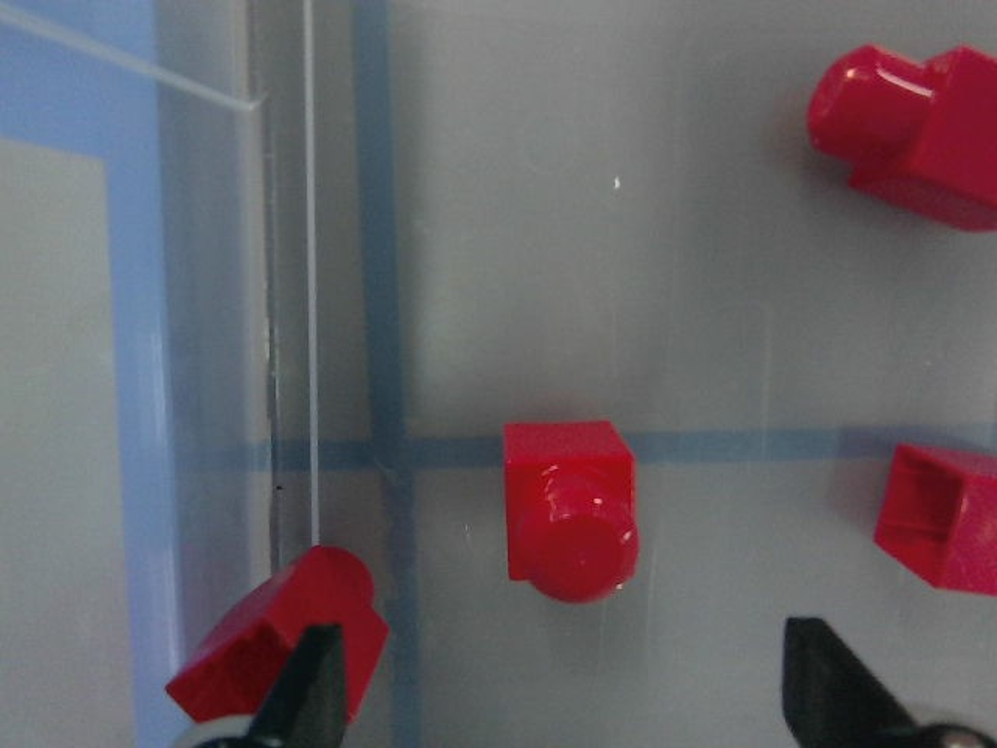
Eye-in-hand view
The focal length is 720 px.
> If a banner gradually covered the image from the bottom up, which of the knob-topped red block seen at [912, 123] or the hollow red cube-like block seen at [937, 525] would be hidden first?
The hollow red cube-like block.
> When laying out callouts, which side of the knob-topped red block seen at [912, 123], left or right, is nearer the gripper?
Left.
